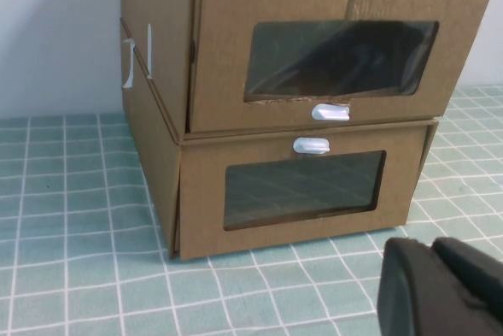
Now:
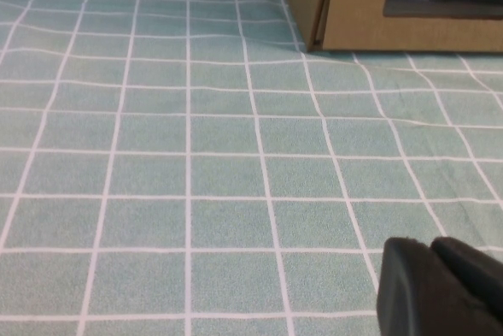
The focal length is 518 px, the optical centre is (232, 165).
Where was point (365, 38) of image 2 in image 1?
[214, 246]
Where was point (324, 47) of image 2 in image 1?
[182, 259]
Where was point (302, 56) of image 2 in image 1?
[165, 268]
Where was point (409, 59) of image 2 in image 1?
[252, 255]
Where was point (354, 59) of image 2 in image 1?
[209, 262]
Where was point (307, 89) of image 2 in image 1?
[169, 304]
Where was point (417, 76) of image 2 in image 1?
[256, 275]
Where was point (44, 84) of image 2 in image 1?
out of view
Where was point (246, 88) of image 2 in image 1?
[117, 313]
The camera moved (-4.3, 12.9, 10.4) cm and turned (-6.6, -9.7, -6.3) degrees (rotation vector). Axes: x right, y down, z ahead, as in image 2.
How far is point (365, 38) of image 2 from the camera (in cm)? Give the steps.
Same point in image 1: (214, 246)
Lens distortion: small
Corrected for the turn = (214, 246) rotated by (6.6, 9.7, 6.3) degrees = (296, 188)
Disparity in y = 188 - 38 = 150 px
Pixels from centre = 188 - 165 = 23 px
Depth = (focal length * move down - pixels from centre * move ahead) / disparity = (518 * 12.9 - 23 * 10.4) / 150 = (6682.2 - 239.2) / 150 = 6443 / 150 = 43.0 cm
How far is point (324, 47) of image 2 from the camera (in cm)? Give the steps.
Same point in image 1: (182, 259)
Lens distortion: small
Corrected for the turn = (182, 259) rotated by (6.6, 9.7, 6.3) degrees = (263, 197)
Disparity in y = 197 - 47 = 150 px
Pixels from centre = 197 - 165 = 32 px
Depth = (focal length * move down - pixels from centre * move ahead) / disparity = (518 * 12.9 - 32 * 10.4) / 150 = (6682.2 - 332.8) / 150 = 6349.4 / 150 = 42.3 cm
